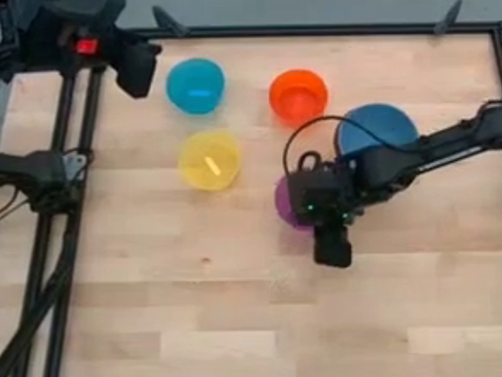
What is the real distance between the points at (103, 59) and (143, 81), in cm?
6.6
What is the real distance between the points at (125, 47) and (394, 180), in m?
0.40
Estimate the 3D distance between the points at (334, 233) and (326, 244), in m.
0.03
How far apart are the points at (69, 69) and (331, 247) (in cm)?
48.2
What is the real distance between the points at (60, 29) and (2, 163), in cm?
36.3
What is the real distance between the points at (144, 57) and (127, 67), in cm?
2.9
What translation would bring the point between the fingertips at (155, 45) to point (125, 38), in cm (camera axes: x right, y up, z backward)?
-3.5, 0.7, 2.3
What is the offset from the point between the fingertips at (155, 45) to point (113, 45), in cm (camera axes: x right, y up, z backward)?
-3.2, -1.0, 8.3
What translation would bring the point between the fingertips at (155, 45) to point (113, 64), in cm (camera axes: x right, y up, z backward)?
-3.4, -3.4, 7.9
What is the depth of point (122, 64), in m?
0.68
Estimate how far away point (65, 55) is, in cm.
65.3
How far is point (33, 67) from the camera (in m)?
0.63
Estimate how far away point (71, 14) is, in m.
0.58
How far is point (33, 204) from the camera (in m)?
0.94
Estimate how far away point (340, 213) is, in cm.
87.4
